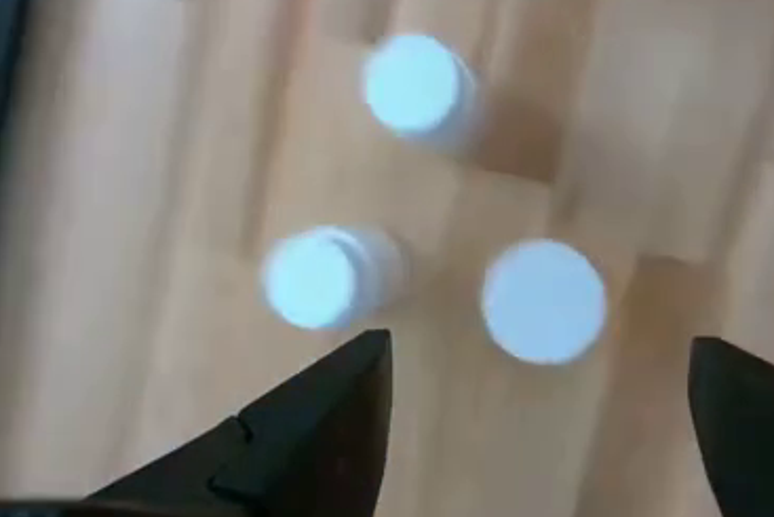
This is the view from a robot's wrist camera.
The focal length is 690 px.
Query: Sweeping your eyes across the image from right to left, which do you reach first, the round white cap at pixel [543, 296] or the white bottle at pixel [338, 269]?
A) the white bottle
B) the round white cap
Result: B) the round white cap
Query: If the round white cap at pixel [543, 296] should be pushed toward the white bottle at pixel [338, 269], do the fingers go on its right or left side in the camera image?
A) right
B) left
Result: A) right
